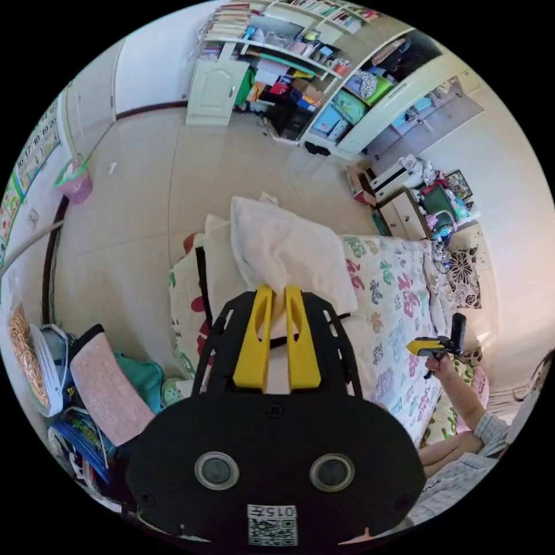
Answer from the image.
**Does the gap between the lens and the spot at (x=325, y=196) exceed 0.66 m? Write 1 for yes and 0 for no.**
1

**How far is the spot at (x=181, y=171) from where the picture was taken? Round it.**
Looks like 71 cm.

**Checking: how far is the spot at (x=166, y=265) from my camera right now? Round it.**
The spot at (x=166, y=265) sits about 59 cm away.

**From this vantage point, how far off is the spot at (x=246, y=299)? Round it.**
The spot at (x=246, y=299) sits about 10 cm away.

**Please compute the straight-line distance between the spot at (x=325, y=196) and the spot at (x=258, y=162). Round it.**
I get 59 cm.

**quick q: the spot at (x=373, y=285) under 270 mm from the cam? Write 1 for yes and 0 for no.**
0

